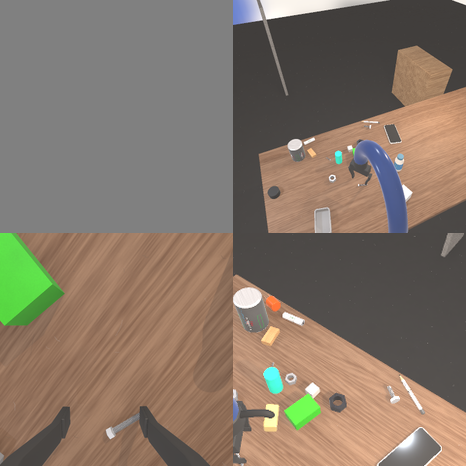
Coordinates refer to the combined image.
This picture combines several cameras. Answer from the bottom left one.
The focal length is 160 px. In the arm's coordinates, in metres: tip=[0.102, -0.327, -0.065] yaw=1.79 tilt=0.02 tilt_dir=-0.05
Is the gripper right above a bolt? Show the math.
Bolt: at (121, 425)
Where the gripper would land: (104, 408)
Error right in the picture ~ 0.016 m
Error up in the picture ~ -0.015 m
Picture right, in the arm's axes = (cos(yaw), sin(yaw)) = (cos(1.79), sin(1.79)) = (-0.217, 0.976)
Picture up, in the arm's axes = (-sin(yaw), cos(yaw)) = (-0.976, -0.217)
Move = error right * picture right + error up * picture up = 0.016 * (-0.217, 0.976) + (-0.015) * (-0.976, -0.217) = (0.011, 0.019) m
Goal = tip + move = (0.102, -0.327) + (0.011, 0.019) = (0.113, -0.308) m
Distance to move = sqrt(0.011**2 + 0.019**2) = 0.022 m
Lined up (within 0.02 m)? 0.022 >= 0.02, so no
